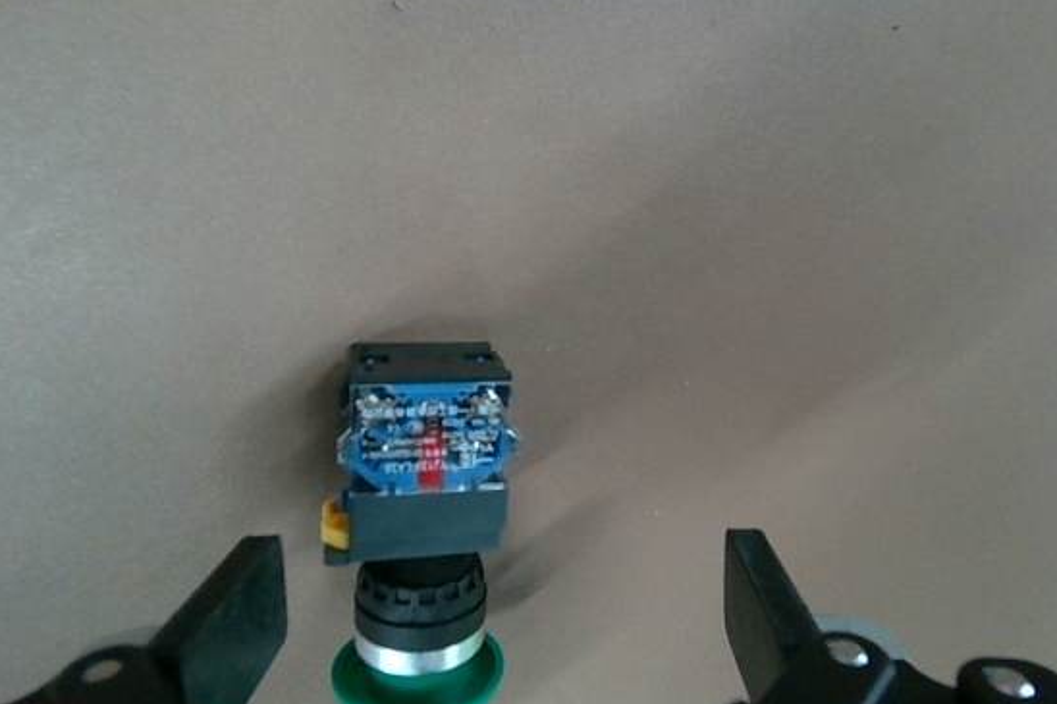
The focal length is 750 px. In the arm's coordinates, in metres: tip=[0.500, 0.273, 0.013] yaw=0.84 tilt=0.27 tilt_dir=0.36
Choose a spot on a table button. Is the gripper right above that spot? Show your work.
Table button: pixel (425, 471)
Where the gripper would land: (493, 498)
Error right in the picture ≈ -0.017 m
Error up in the picture ≈ 0.022 m
Picture right, in the arm's axes = (cos(yaw), sin(yaw)) = (cos(0.84), sin(0.84)) = (0.667, 0.745)
Picture up, in the arm's axes = (-sin(yaw), cos(yaw)) = (-0.745, 0.667)
Move = error right · picture right + error up · picture up = -0.017 · (0.667, 0.745) + 0.022 · (-0.745, 0.667) = (-0.028, 0.002) m
Target = tip + move = (0.500, 0.273) + (-0.028, 0.002) = (0.472, 0.275) m
Length of the move = √((-0.028)² + 0.002²) = 0.028 m
Lined up (within 0.02 m)? 0.028 ≥ 0.02, so no
